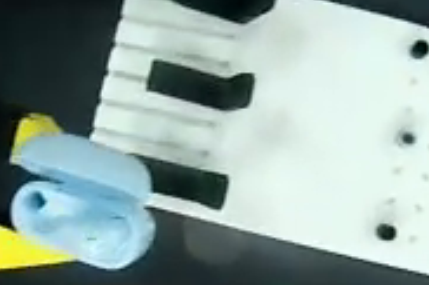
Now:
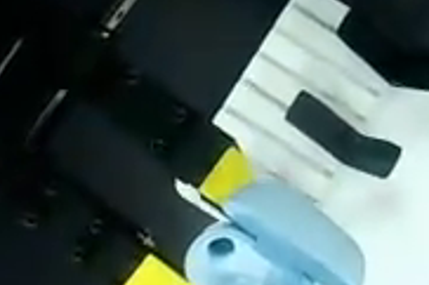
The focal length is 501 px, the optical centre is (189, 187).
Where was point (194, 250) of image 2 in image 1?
[16, 209]
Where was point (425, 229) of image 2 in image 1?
[325, 142]
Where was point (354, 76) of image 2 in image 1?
[205, 30]
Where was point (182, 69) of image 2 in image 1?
[55, 85]
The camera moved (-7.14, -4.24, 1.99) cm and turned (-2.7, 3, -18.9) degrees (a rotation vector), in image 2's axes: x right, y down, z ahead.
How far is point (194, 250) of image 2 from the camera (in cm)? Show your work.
Same point in image 1: (16, 209)
Lens distortion: too large to triangulate
Depth by eye ≈ 15.1 cm
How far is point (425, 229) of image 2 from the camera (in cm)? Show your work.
Same point in image 1: (325, 142)
Lens distortion: too large to triangulate
Depth by eye ≈ 28.6 cm
